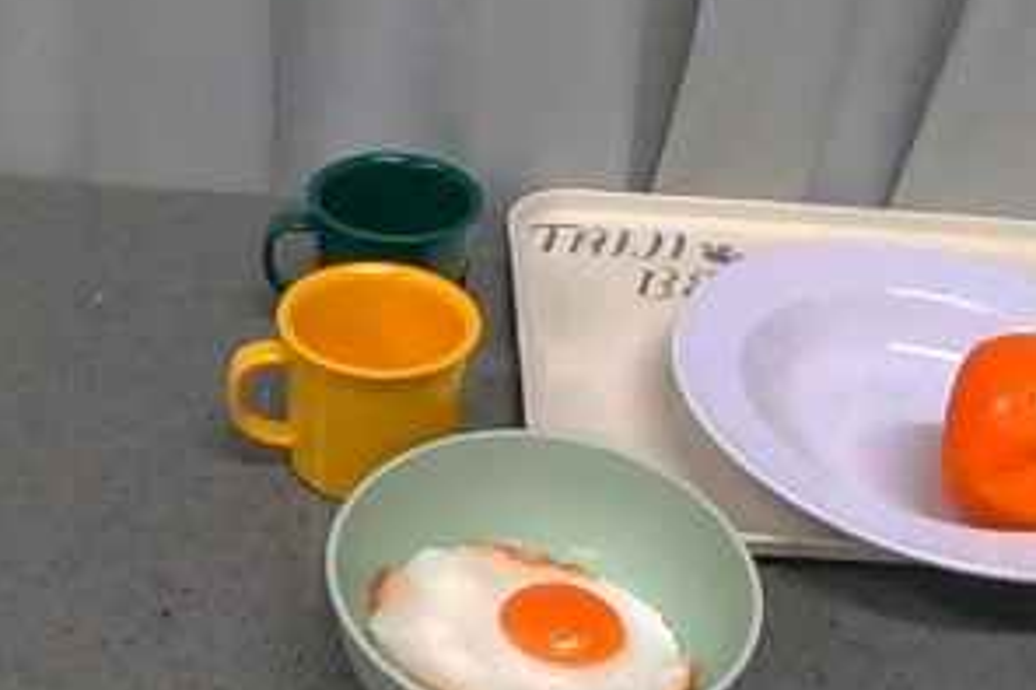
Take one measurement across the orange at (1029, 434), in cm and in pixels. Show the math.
True span ≈ 7.5 cm
Opposite edges: (1029, 334), (1029, 527)
Apparent span = 527 - 334 = 193 px
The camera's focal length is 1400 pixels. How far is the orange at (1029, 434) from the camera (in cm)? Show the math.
Depth = focal length * true span / apparent span = 1400 * 7.5 / 193 = 54.4 cm
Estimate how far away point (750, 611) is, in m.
0.427
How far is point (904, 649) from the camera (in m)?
0.498
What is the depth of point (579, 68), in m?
0.702
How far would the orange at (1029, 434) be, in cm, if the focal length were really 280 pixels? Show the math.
Depth = focal length * true span / apparent span = 280 * 7.5 / 193 = 10.9 cm
